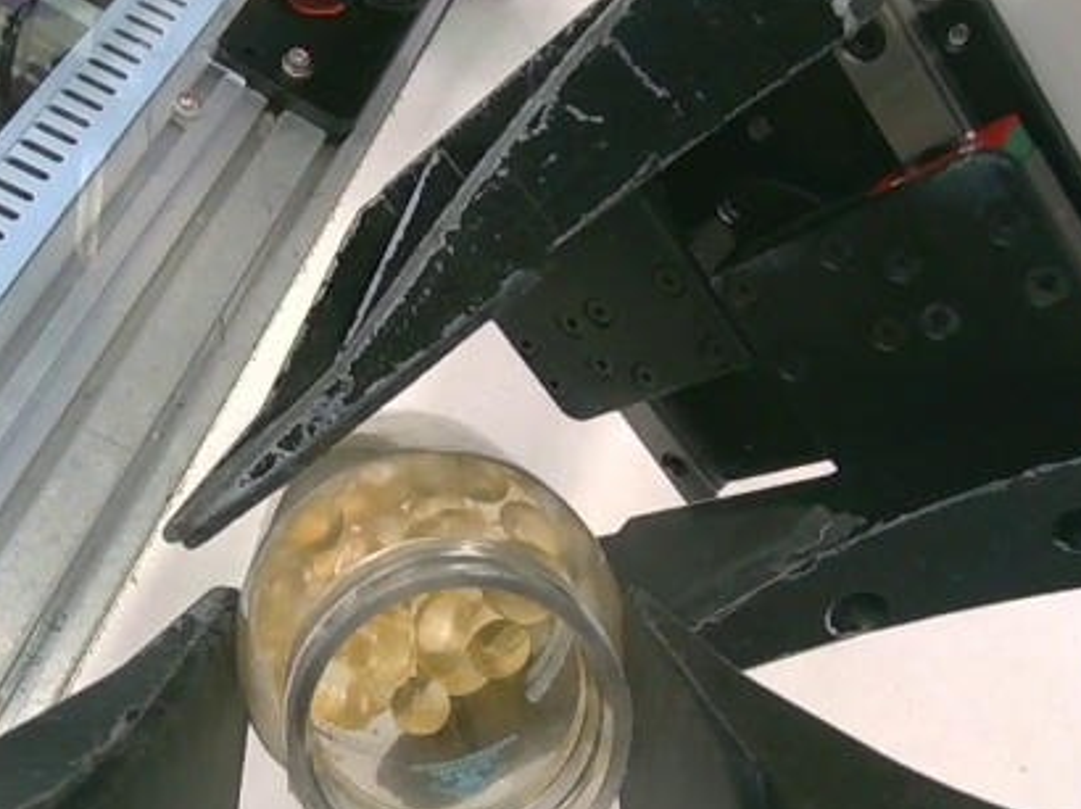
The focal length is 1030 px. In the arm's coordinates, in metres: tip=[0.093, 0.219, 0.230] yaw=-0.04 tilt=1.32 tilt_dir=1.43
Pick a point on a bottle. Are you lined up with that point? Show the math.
Bottle: pixel (431, 607)
Where the gripper would land if lowered vertically: (434, 616)
Error right in the picture ≈ -0.014 m
Error up in the picture ≈ -0.011 m
Picture right, in the arm's axes = (cos(yaw), sin(yaw)) = (cos(-0.04), sin(-0.04)) = (0.999, -0.040)
Picture up, in the arm's axes = (-sin(yaw), cos(yaw)) = (0.040, 0.999)
Move = error right · picture right + error up · picture up = -0.014 · (0.999, -0.040) + (-0.011) · (0.040, 0.999) = (-0.014, -0.010) m
Target = tip + move = (0.093, 0.219) + (-0.014, -0.010) = (0.079, 0.209) m
Distance to move = √((-0.014)² + (-0.010)²) = 0.017 m
Lined up (within 0.02 m)? 0.017 < 0.02, so yes
